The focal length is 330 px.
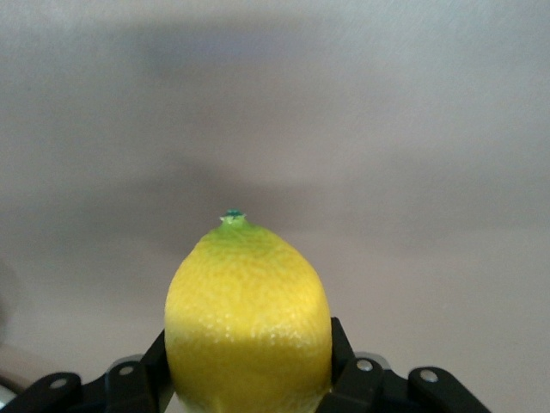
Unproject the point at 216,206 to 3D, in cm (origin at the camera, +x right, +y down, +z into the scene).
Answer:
(-4.5, -0.1, 24.5)

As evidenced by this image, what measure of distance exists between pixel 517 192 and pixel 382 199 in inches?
3.45

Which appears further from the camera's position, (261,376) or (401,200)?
(401,200)

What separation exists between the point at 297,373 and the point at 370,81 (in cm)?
16.4

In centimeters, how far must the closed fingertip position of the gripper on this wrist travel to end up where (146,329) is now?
21.0

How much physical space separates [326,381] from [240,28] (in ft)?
0.584

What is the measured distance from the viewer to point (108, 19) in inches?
7.31

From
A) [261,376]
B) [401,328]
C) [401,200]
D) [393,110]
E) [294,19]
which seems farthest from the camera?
[401,328]

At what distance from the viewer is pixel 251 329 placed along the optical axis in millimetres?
104

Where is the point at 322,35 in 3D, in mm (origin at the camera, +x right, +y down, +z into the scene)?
(25, -96, 184)

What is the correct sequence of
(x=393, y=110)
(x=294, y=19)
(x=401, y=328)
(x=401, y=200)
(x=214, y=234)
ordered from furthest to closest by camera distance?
(x=401, y=328)
(x=401, y=200)
(x=393, y=110)
(x=294, y=19)
(x=214, y=234)

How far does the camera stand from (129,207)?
25.2cm

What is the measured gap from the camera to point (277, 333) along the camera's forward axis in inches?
4.16

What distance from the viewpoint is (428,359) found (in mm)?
309

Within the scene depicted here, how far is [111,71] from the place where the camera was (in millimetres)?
200

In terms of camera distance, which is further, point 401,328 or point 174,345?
point 401,328

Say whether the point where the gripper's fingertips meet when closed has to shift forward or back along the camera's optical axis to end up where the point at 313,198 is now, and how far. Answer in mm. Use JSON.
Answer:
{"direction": "forward", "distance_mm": 74}

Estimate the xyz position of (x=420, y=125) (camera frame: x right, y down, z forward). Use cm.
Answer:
(9.0, -5.2, 20.7)

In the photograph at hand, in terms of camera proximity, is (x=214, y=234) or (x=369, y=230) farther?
(x=369, y=230)

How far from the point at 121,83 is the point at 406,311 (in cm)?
27.6

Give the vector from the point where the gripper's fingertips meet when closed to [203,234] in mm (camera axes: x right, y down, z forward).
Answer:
(-47, -39, 95)

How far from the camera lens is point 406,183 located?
0.228m

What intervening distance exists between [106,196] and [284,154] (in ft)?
0.452

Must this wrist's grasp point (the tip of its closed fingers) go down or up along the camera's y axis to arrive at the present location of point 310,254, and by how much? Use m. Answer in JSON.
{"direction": "up", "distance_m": 0.023}

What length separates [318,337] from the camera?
11.5cm

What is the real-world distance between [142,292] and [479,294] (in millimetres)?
288

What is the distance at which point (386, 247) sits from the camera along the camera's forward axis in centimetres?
25.2
